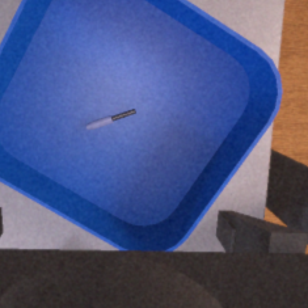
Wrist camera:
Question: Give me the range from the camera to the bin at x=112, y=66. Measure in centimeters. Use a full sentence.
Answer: The distance between the camera and the bin at x=112, y=66 comes out to 39.6 cm.

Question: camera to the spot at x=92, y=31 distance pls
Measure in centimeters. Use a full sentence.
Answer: The distance between the lens and the spot at x=92, y=31 is 38.6 cm.

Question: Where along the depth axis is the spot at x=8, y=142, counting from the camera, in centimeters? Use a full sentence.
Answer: Along the camera's viewing axis, the spot at x=8, y=142 is 40.3 cm out.

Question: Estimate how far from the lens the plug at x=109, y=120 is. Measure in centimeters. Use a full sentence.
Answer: From where the picture was taken, the plug at x=109, y=120 is about 39.9 cm away.

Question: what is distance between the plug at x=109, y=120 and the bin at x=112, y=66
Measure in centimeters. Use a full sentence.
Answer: The Euclidean distance from the plug at x=109, y=120 to the bin at x=112, y=66 measures 6.2 cm.

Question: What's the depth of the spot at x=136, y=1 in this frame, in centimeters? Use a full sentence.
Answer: From where the picture was taken, the spot at x=136, y=1 is about 38.4 cm away.

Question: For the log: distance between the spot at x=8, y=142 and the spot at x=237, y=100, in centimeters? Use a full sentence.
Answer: The distance from the spot at x=8, y=142 to the spot at x=237, y=100 is 28.1 cm.

